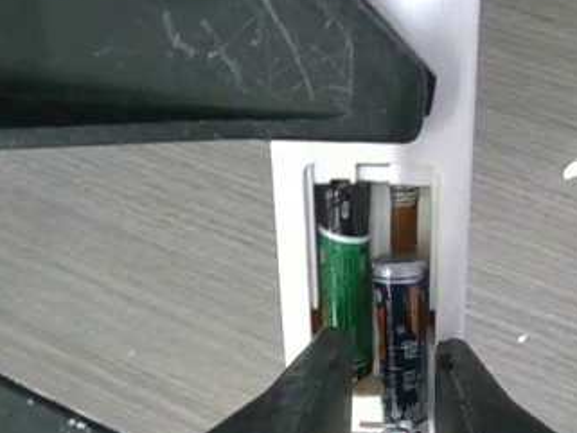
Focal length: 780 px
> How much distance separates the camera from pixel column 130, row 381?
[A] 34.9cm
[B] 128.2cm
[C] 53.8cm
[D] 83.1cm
A
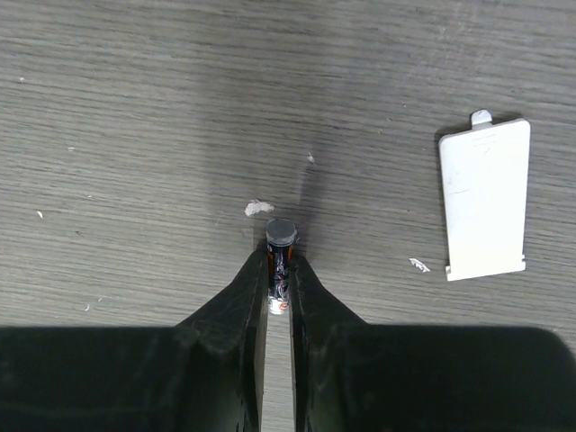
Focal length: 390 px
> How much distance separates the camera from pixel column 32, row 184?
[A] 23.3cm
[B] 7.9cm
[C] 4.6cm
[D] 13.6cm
D
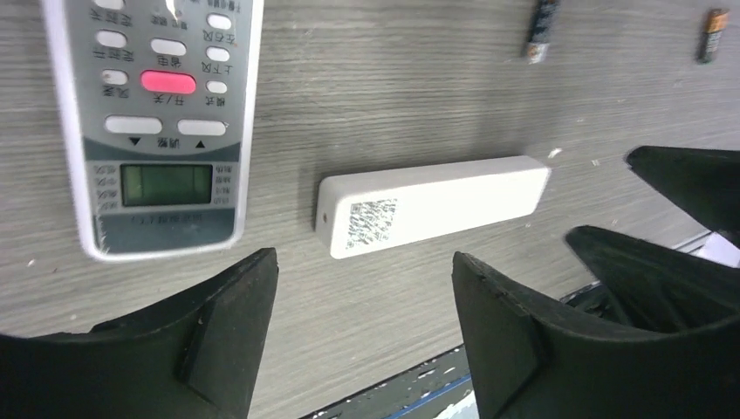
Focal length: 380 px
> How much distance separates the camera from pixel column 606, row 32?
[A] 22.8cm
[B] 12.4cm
A
